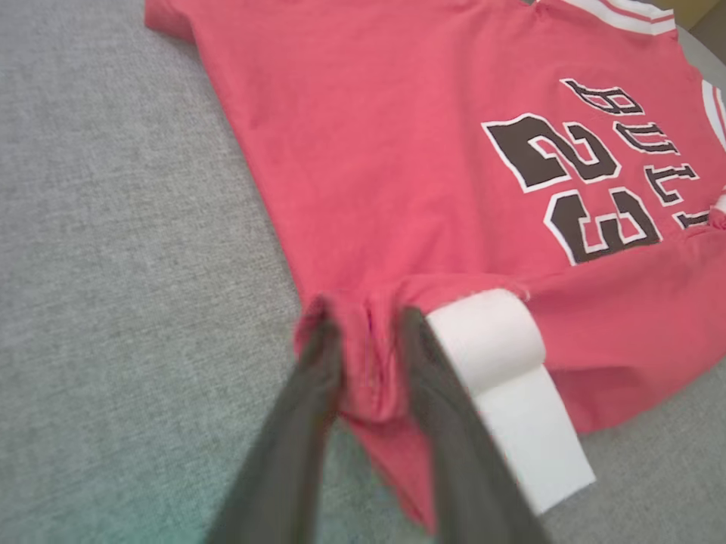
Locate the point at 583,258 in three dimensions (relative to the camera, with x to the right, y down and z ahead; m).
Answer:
(0.096, -0.006, 0.158)

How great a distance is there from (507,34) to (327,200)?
186 millimetres

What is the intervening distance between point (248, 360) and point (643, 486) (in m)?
0.160

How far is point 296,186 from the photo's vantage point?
0.136 metres

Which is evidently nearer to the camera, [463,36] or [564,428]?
[564,428]

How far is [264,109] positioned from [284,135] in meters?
0.014

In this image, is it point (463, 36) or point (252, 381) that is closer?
point (252, 381)

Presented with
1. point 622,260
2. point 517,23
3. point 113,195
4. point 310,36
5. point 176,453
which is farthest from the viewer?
point 517,23

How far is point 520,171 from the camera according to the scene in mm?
175

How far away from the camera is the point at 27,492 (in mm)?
83

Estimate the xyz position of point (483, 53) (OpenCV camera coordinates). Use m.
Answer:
(0.069, -0.125, 0.212)

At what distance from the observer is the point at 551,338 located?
130mm

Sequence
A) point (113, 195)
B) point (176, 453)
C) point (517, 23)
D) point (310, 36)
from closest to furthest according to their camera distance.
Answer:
point (176, 453) → point (113, 195) → point (310, 36) → point (517, 23)

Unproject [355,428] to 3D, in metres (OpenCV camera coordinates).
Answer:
(-0.002, 0.044, 0.102)

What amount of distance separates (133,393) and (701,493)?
8.85 inches

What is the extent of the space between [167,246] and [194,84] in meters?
0.076

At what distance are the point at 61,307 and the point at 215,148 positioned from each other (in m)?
0.073

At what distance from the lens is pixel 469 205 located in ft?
0.487

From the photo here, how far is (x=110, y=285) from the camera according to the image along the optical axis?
10.8cm

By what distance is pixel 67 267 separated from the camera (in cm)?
10.7

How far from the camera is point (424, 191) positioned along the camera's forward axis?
15.0cm

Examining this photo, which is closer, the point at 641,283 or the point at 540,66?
the point at 641,283

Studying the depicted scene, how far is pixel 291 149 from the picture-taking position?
0.472 ft
